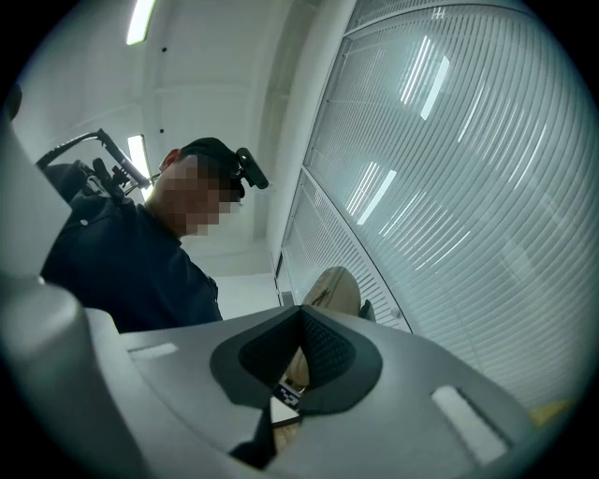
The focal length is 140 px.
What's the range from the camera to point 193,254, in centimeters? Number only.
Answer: 236.7
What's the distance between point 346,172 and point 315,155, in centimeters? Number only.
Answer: 44.6
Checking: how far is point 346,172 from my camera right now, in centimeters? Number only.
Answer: 67.8
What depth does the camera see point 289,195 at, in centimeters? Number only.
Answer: 147.7
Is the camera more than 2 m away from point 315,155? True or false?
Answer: False.
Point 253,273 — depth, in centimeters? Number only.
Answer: 245.8
